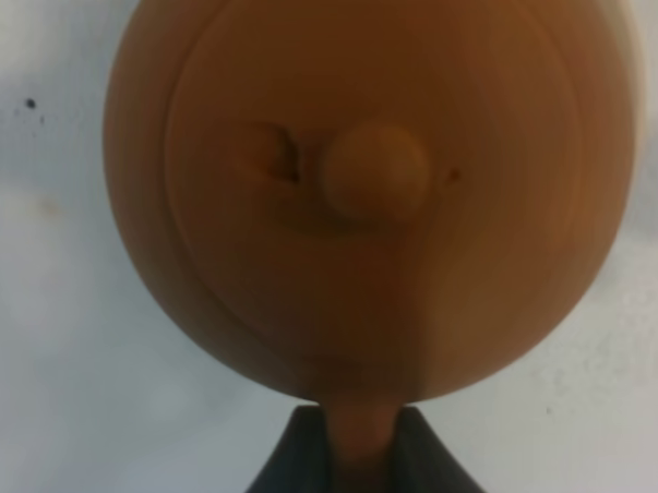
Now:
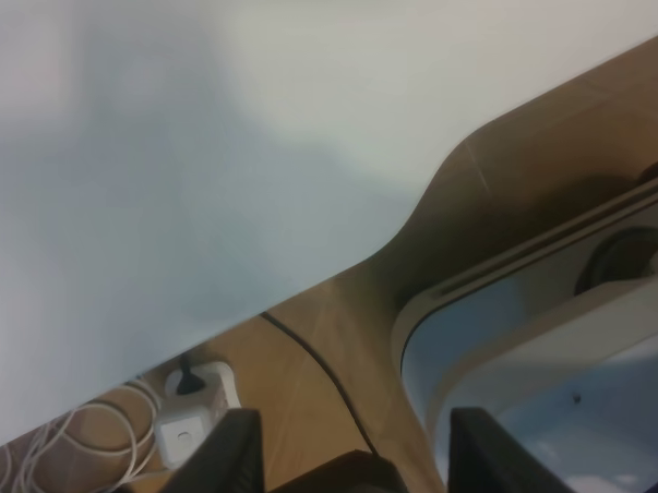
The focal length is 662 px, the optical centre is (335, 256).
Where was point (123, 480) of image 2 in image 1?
out of view
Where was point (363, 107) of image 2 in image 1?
out of view
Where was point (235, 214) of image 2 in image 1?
out of view
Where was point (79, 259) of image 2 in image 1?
out of view
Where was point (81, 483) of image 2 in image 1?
out of view
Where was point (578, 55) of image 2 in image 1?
out of view
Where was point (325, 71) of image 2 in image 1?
out of view
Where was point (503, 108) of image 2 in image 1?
out of view
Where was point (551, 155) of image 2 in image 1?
out of view
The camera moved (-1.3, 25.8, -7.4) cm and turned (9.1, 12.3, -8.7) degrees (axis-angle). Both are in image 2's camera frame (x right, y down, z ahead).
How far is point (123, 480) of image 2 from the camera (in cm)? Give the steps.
Match in image 1: out of view, so can't triangulate
Depth by eye ~ 116.8 cm
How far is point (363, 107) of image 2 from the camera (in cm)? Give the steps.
Match in image 1: out of view, so can't triangulate
Depth by eye ~ 27.7 cm
